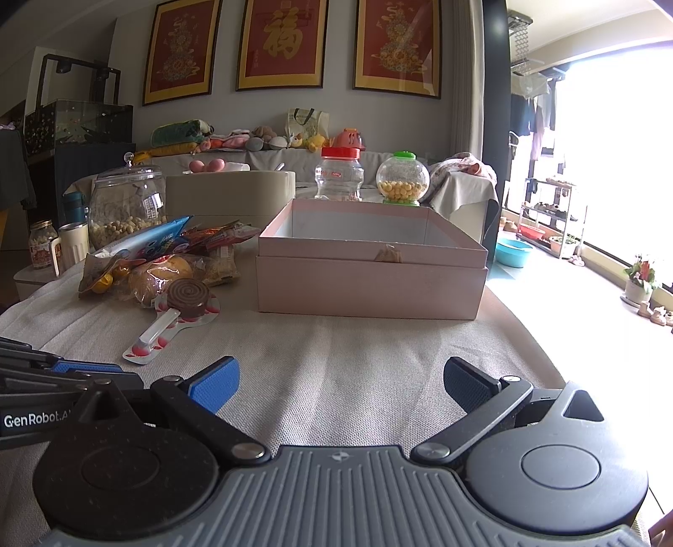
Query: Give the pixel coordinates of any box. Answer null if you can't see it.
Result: <370, 265>
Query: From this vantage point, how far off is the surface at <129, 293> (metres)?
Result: 0.27
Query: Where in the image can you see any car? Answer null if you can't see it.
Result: null
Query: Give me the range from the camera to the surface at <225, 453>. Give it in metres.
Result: 0.05
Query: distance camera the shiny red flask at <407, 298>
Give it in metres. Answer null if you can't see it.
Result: null
